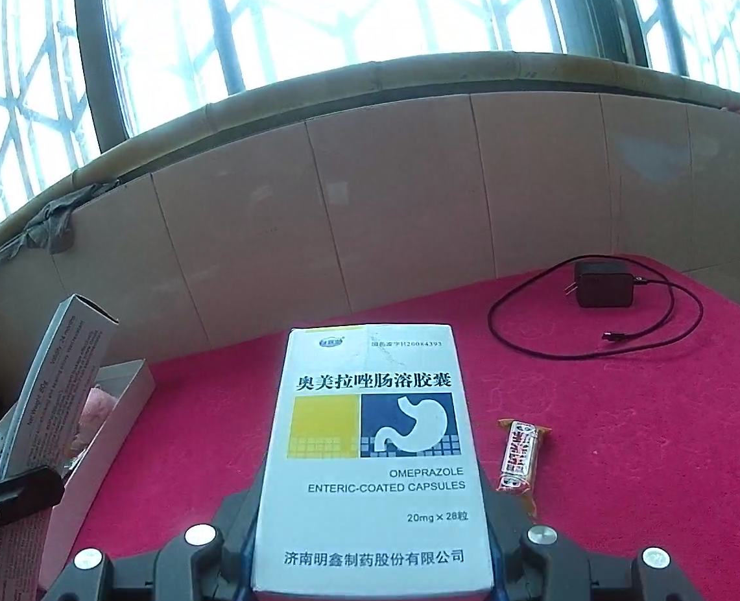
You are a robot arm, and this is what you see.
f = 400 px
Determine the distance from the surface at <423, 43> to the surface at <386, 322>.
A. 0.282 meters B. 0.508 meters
B. 0.508 meters
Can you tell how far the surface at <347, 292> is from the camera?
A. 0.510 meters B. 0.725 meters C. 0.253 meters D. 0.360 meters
A. 0.510 meters
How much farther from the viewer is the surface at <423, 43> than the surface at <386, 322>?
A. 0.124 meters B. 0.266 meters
A. 0.124 meters
